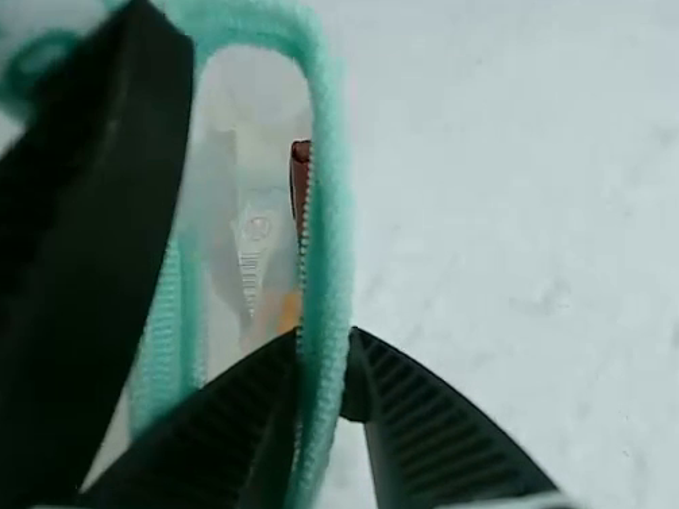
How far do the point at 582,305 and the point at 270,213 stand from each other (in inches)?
6.42

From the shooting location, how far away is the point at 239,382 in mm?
114

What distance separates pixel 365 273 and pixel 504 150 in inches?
3.78

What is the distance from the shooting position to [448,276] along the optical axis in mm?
311

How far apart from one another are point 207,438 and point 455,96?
0.859ft

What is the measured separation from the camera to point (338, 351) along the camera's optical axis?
0.128 meters

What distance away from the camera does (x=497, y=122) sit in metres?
0.316

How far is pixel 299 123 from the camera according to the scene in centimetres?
31.9

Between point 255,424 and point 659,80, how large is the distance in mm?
299

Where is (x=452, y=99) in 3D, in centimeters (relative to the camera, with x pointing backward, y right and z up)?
(-32.0, 6.0, 8.2)

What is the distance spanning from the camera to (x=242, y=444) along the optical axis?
96 mm

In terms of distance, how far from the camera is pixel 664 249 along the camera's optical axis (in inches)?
11.94

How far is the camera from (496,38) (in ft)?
1.053

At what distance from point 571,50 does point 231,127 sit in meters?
0.182

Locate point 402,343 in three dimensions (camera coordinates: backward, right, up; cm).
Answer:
(-31.0, 3.2, -4.5)

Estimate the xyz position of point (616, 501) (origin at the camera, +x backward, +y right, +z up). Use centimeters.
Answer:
(-29.6, 13.3, -11.9)

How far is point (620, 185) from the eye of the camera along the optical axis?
0.308 meters
